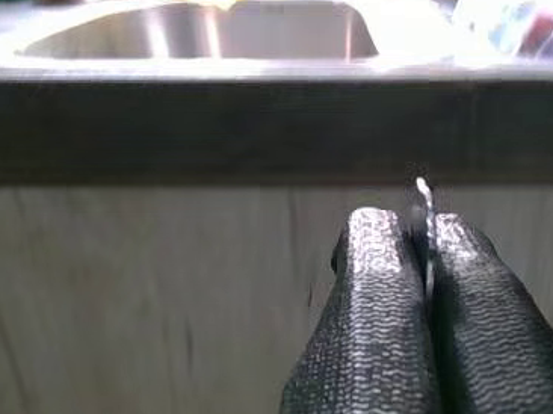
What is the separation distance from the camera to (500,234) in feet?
1.584

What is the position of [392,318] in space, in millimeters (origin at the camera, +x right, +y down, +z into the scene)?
(13, 12, 68)

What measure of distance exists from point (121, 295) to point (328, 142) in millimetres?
238

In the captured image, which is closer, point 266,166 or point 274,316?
point 266,166

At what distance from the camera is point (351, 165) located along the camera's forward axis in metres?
0.463

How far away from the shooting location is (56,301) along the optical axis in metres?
0.577

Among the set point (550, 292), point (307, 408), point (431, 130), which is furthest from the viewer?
point (550, 292)

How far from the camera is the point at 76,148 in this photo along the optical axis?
488mm

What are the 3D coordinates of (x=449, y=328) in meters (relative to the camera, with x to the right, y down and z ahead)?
(0.020, 0.014, 0.069)

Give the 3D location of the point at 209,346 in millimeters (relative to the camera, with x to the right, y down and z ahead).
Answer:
(-59, 126, 577)

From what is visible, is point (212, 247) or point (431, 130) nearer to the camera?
point (431, 130)

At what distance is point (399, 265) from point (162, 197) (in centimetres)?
44.4

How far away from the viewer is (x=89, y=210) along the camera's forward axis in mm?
526

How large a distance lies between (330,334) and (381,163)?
1.319 feet

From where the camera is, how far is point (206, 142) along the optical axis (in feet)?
1.541

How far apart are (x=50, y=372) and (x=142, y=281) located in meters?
0.148

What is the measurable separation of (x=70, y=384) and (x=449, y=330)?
0.613m

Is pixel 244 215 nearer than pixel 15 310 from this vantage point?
Yes

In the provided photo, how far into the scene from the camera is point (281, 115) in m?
0.451

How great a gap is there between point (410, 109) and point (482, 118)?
0.176 ft

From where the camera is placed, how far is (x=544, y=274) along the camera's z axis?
494 mm

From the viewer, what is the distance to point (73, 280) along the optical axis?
22.16 inches

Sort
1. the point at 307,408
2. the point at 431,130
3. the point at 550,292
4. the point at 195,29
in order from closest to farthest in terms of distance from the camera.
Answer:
the point at 307,408 → the point at 431,130 → the point at 550,292 → the point at 195,29
